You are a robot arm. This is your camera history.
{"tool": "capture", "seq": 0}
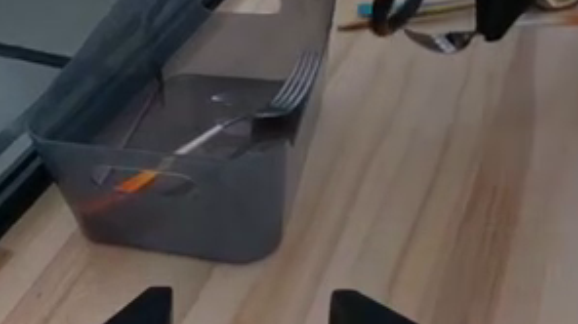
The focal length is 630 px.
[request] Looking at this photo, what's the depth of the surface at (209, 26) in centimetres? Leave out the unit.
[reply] 49.6
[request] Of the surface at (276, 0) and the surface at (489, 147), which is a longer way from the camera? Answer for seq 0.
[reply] surface at (276, 0)
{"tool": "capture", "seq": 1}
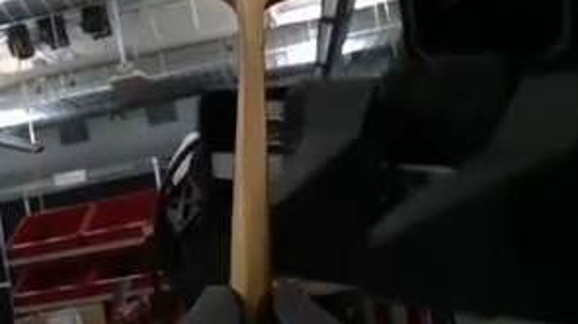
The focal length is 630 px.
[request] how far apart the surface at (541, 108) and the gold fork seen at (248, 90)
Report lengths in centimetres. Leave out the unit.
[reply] 7.7
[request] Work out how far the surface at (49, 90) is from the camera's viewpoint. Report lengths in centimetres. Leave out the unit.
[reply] 475.7
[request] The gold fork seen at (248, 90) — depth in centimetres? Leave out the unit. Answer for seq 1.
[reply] 11.4
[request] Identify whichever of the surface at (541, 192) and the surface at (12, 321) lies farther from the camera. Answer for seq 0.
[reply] surface at (541, 192)
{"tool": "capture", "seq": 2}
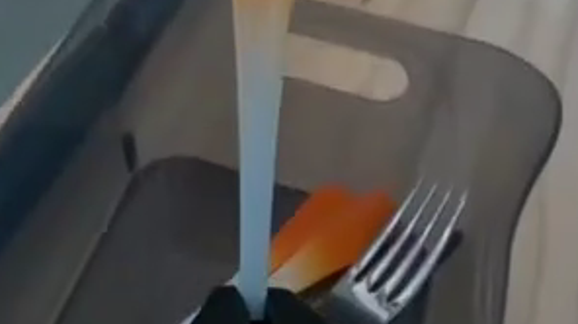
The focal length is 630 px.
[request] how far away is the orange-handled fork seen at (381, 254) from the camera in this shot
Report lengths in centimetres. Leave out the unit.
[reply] 22.7
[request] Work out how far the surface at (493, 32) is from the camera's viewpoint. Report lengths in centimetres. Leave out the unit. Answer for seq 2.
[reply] 33.1
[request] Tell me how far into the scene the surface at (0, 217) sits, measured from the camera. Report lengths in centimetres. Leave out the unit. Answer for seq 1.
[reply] 439.3
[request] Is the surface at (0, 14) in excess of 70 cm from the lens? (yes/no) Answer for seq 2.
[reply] yes
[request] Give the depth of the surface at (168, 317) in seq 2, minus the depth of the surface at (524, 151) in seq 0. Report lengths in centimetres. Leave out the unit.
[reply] -20.8
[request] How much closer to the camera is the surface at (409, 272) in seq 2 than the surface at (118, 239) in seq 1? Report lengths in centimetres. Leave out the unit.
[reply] 365.5
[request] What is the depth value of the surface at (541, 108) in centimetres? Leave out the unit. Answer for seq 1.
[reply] 15.5
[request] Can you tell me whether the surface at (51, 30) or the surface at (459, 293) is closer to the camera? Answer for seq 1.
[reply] surface at (459, 293)
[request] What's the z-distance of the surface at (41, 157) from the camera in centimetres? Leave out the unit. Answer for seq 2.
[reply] 23.1
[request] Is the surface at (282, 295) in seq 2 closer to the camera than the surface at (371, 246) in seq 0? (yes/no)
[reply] yes
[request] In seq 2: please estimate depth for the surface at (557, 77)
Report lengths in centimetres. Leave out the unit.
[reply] 31.6
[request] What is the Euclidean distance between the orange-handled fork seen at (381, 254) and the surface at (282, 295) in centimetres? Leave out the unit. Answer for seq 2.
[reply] 13.1
